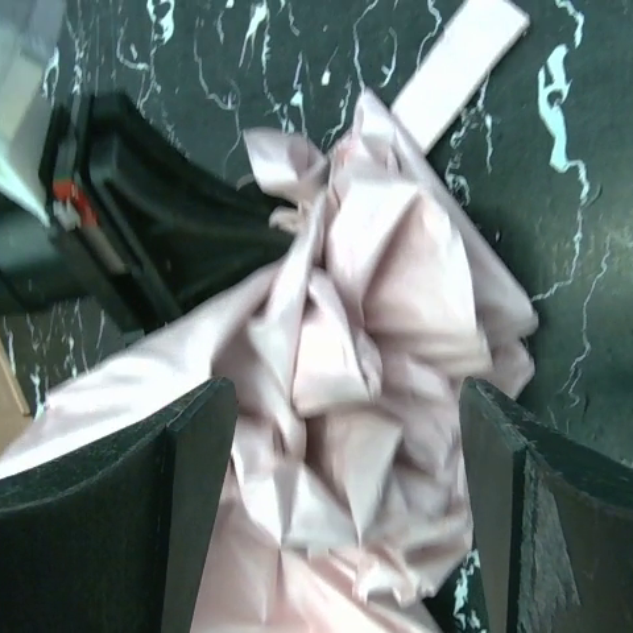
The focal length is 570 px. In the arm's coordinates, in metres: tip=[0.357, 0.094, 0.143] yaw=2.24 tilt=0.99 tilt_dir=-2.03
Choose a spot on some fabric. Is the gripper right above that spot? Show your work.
Fabric: at (347, 336)
Where the gripper would land: (479, 363)
Offset right in the image: about -0.028 m
Offset up in the image: about 0.012 m
Image right, in the arm's axes = (cos(yaw), sin(yaw)) = (cos(2.24), sin(2.24)) = (-0.620, 0.784)
Image up, in the arm's axes = (-sin(yaw), cos(yaw)) = (-0.784, -0.620)
Move = offset right * image right + offset up * image up = -0.028 * (-0.620, 0.784) + 0.012 * (-0.784, -0.620) = (0.008, -0.029) m
New position = tip + move = (0.357, 0.094) + (0.008, -0.029) = (0.365, 0.065) m
Distance to move = sqrt(0.008^2 + (-0.029)^2) = 0.030 m
Lined up (within 0.02 m)? 0.030 >= 0.02, so no
